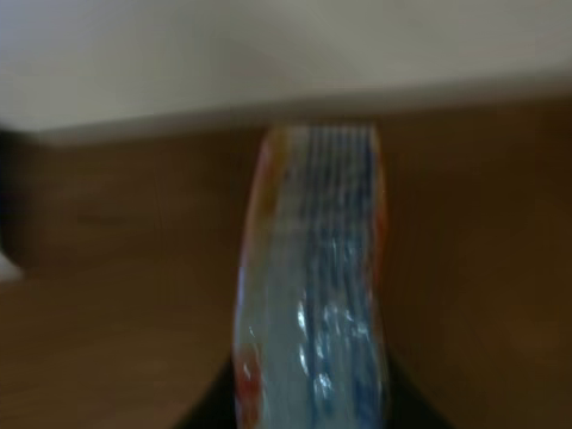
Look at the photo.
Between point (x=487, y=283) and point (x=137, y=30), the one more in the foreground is point (x=137, y=30).
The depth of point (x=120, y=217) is 0.410 m.
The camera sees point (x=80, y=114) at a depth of 0.393 m.
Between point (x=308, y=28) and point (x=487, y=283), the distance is 0.334 m.
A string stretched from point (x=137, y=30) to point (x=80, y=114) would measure 0.128 m.
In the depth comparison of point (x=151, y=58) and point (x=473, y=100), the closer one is point (x=151, y=58).
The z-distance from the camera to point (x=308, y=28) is 0.340 m.
